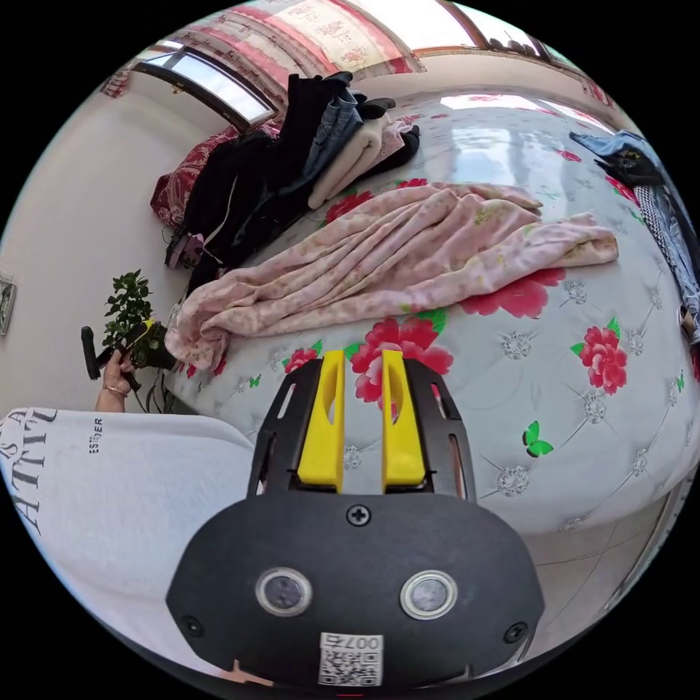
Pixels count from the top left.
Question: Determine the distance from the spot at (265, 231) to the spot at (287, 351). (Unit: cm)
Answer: about 58.6cm

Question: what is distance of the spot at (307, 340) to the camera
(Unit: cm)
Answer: about 45.4cm

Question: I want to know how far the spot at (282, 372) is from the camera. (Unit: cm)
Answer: about 46.5cm

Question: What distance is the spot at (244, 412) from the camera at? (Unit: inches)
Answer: about 19.7in

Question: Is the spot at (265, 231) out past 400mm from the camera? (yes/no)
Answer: yes

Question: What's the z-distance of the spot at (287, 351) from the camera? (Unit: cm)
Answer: about 47.7cm

